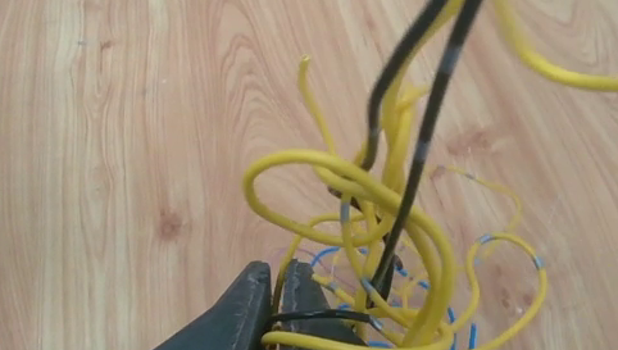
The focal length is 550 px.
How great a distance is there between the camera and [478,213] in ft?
0.938

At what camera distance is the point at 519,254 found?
0.275 m

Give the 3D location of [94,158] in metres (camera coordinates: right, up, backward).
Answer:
(-0.115, 0.009, -0.291)

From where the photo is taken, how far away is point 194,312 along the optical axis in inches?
9.84

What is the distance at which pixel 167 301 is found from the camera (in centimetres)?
25.2

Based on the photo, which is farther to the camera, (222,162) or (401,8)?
(401,8)

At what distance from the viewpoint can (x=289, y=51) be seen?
0.339 metres

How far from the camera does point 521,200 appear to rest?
29.1cm

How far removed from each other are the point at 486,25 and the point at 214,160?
19.7 centimetres

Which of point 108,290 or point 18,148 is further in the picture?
point 18,148

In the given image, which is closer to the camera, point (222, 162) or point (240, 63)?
point (222, 162)

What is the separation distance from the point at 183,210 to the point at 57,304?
7.4 centimetres

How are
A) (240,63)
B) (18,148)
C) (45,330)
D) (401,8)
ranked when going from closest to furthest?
1. (45,330)
2. (18,148)
3. (240,63)
4. (401,8)

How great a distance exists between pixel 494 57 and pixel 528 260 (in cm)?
13.5

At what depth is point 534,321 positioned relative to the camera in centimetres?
25.6

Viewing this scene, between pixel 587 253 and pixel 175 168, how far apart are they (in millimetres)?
216

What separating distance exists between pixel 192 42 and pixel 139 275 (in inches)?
5.94

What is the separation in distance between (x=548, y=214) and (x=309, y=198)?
0.407ft

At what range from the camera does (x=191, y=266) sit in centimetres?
26.2

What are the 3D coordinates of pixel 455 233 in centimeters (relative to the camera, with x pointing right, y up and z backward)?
(7.4, -3.0, -27.9)

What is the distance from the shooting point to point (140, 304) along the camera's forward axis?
0.250 m

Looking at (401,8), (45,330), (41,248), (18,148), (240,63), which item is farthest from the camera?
(401,8)

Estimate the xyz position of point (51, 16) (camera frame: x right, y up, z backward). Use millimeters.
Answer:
(-160, 99, -344)
